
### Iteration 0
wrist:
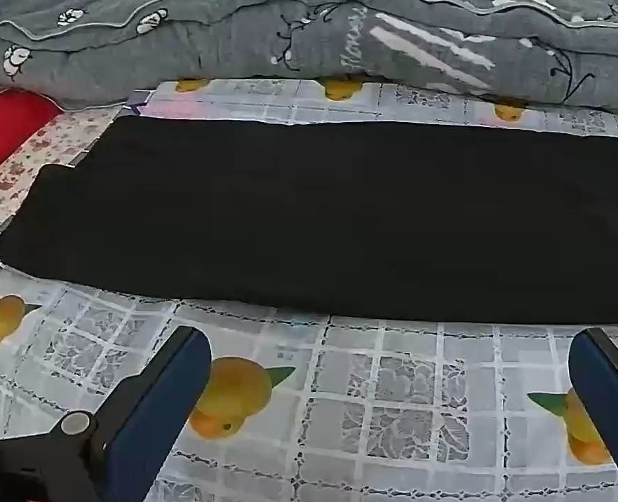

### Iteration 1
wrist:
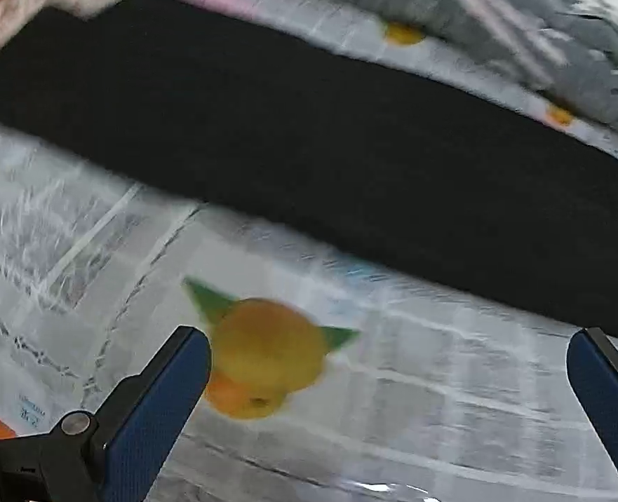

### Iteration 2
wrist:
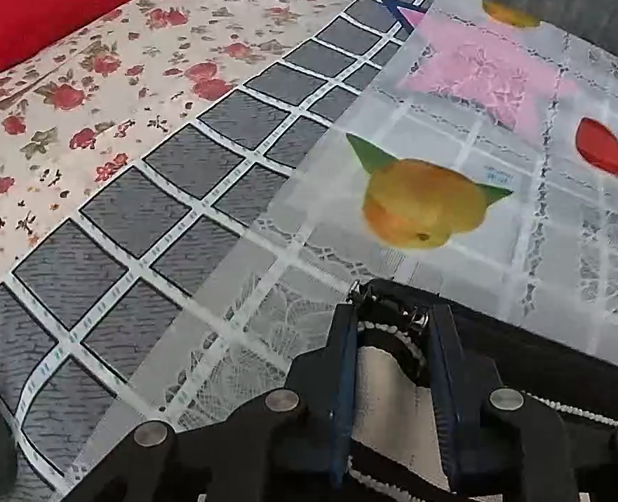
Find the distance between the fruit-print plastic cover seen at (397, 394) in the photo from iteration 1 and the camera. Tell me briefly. About 18.0 cm.
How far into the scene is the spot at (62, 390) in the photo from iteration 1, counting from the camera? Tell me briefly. Roughly 14.7 cm.
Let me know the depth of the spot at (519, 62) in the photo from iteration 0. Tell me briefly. It's about 49.0 cm away.
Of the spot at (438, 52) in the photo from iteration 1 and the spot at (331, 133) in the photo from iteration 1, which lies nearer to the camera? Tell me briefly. The spot at (331, 133) in the photo from iteration 1 is in front.
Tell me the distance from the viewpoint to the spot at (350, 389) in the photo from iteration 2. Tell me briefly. Somewhere near 8.5 cm.
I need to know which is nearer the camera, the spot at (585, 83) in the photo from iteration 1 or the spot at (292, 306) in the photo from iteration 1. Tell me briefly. The spot at (292, 306) in the photo from iteration 1, it seems.
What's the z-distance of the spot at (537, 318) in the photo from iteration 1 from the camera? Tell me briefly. About 22.4 cm from the camera.
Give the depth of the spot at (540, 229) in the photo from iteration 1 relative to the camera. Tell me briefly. Approximately 26.6 cm.
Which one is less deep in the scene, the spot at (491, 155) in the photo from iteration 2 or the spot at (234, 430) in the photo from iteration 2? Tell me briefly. The spot at (234, 430) in the photo from iteration 2 is closest.
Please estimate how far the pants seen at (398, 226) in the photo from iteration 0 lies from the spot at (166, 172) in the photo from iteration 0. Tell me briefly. About 27.7 cm apart.
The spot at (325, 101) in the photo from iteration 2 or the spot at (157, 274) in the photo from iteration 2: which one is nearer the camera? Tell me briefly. The spot at (157, 274) in the photo from iteration 2 is closest.
